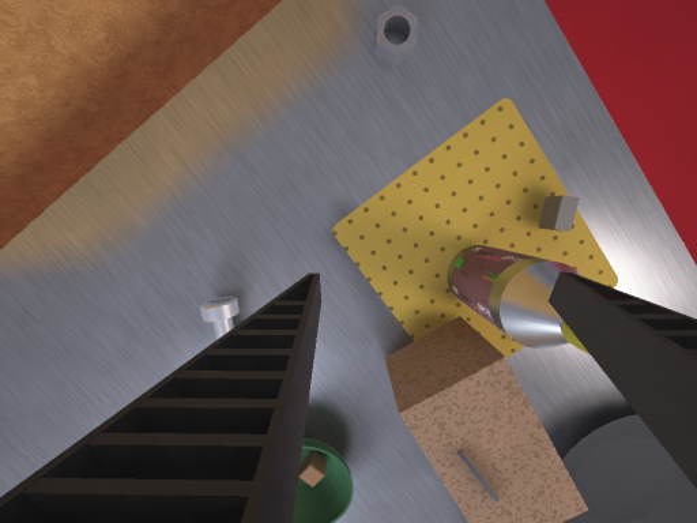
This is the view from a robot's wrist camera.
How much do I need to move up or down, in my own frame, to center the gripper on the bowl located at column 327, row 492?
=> down 38 cm
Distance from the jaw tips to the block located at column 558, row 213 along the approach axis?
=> 21 cm
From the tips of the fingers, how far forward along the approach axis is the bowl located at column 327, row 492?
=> 10 cm
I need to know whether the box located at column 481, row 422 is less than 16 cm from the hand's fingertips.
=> no
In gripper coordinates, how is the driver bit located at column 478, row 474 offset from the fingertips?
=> right 9 cm, then down 24 cm, then forward 6 cm
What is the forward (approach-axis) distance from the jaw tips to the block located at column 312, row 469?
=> 10 cm
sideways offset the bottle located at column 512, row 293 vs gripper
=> right 9 cm
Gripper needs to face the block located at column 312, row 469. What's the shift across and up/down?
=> left 7 cm, then down 33 cm
